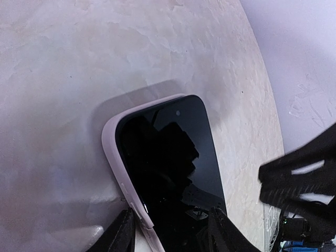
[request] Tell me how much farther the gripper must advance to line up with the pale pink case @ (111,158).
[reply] Approximately 1.1 centimeters
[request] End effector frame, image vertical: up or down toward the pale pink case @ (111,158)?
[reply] Up
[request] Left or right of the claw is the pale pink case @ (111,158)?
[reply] Left
